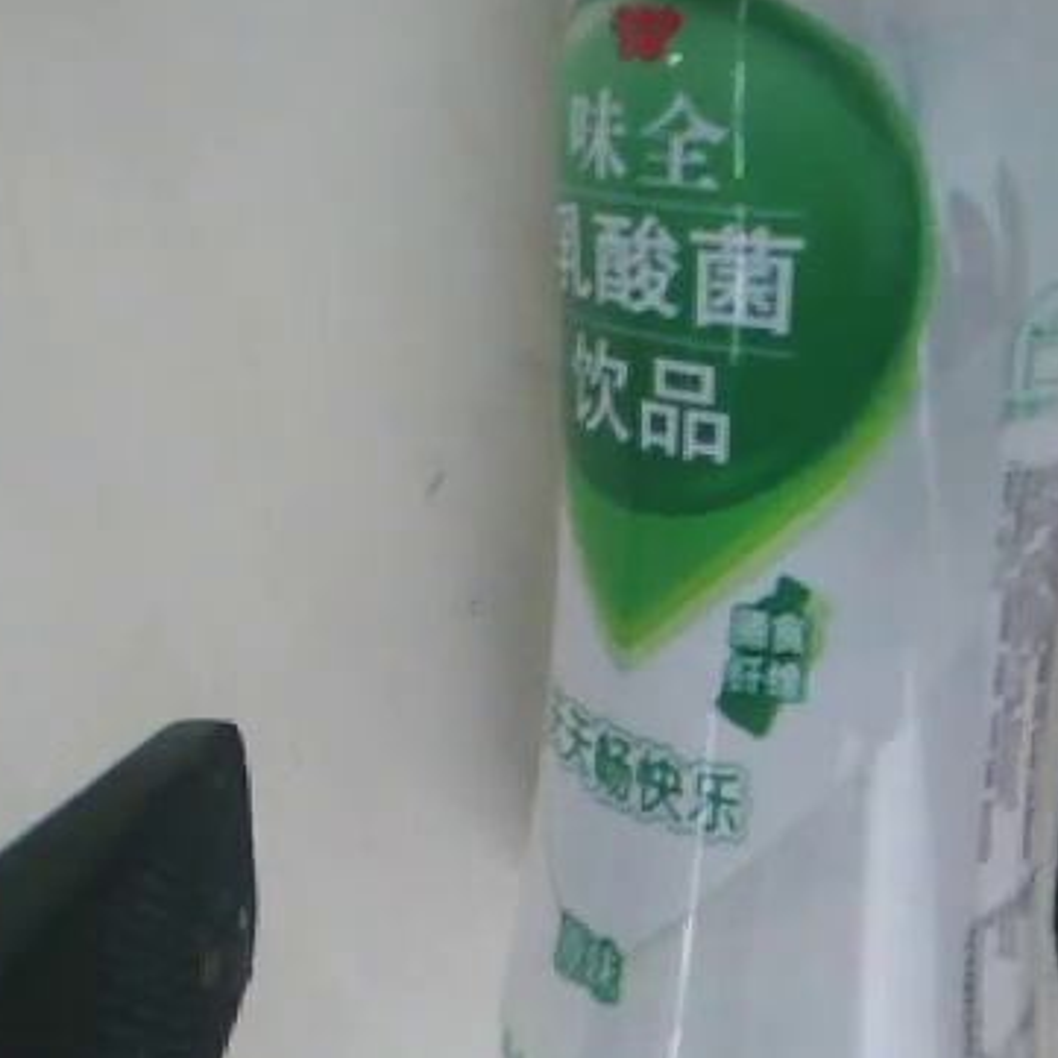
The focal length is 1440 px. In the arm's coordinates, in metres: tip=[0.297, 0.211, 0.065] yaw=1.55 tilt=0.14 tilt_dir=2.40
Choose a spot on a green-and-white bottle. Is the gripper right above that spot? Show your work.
Green-and-white bottle: at (807, 487)
Spot straight below the gripper: (622, 681)
Gap right in the picture ≈ 0.017 m
Gap up in the picture ≈ 0.022 m
Picture right, in the arm's axes = (cos(yaw), sin(yaw)) = (cos(1.55), sin(1.55)) = (0.021, 1.000)
Picture up, in the arm's axes = (-sin(yaw), cos(yaw)) = (-1.000, 0.021)
Move = gap right × picture right + gap up × picture up = 0.017 × (0.021, 1.000) + 0.022 × (-1.000, 0.021) = (-0.022, 0.017) m
Goal = tip + move = (0.297, 0.211) + (-0.022, 0.017) = (0.275, 0.228) m
Distance to move = √((-0.022)² + 0.017²) = 0.028 m
Lined up (within 0.02 m)? 0.028 ≥ 0.02, so no
